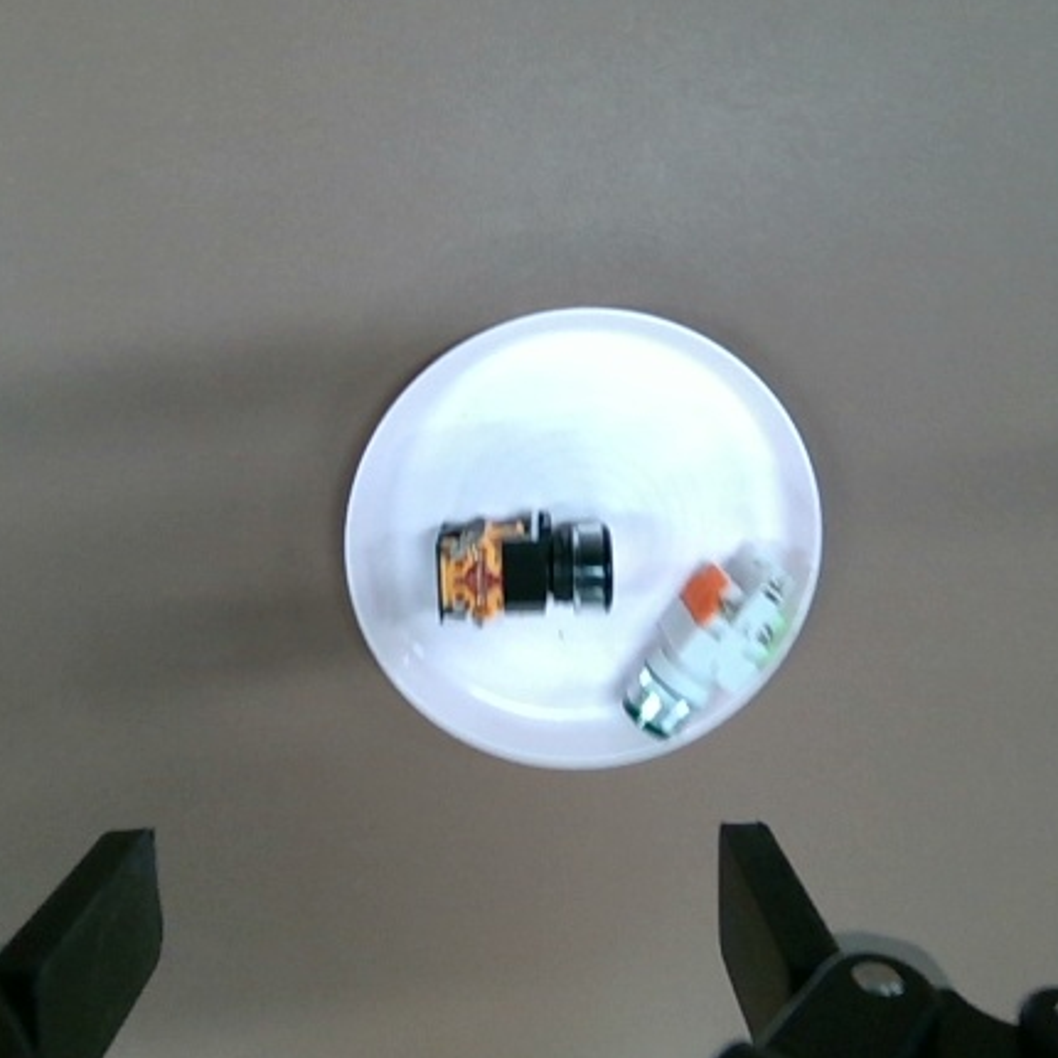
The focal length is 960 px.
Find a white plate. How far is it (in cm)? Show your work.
Pixel: (618, 419)
Opposite edges: (345, 538), (820, 538)
Size in pixels = 820 − 345 = 475 px
True size ≈ 18.5 cm
Distance from the camera = focal length × true size ÷ size in pixels = 960 × 18.5 ÷ 475 = 37.4 cm
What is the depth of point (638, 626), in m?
0.395
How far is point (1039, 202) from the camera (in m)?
0.362
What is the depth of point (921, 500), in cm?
38.9
